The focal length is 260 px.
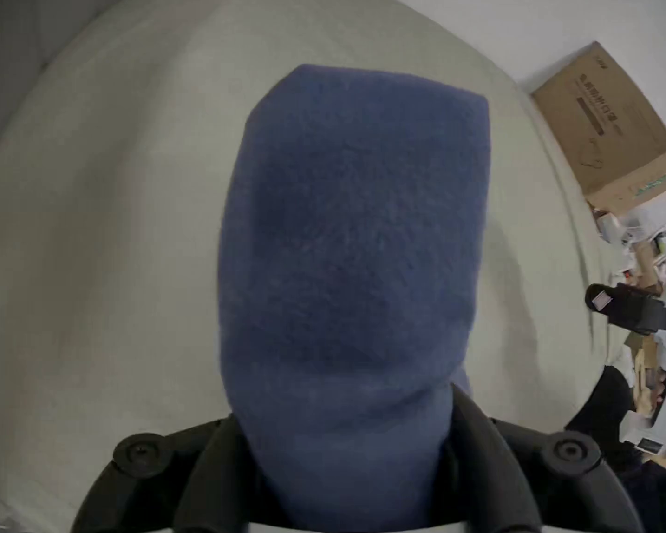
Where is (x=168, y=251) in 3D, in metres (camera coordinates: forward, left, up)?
(0.160, 0.113, 0.008)

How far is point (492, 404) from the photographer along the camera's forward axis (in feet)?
0.738

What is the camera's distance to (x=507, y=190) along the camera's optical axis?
0.354 meters

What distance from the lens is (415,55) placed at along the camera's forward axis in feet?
1.286

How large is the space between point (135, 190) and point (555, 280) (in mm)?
572

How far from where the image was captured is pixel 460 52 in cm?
55.0

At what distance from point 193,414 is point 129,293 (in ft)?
0.287

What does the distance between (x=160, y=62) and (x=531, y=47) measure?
128.1 centimetres

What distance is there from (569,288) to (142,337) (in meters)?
0.626

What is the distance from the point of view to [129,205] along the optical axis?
15.3 cm

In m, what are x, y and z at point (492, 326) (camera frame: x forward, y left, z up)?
(0.253, -0.175, -0.070)

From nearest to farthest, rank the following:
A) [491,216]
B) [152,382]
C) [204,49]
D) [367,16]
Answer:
[152,382] → [204,49] → [491,216] → [367,16]

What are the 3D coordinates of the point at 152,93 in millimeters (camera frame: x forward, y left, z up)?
(175, 176, 156)

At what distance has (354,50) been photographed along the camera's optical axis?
308mm

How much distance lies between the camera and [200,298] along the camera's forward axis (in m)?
0.162

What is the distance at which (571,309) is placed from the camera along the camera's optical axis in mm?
358

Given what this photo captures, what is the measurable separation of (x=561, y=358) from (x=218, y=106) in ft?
1.867

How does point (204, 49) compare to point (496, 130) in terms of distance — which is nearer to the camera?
point (204, 49)

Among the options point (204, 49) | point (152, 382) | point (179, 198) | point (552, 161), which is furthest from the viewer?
point (552, 161)

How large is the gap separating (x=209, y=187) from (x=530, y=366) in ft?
1.326

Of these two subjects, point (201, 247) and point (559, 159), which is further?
point (559, 159)

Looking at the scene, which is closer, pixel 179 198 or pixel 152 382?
pixel 152 382

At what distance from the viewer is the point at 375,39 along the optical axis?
349 mm
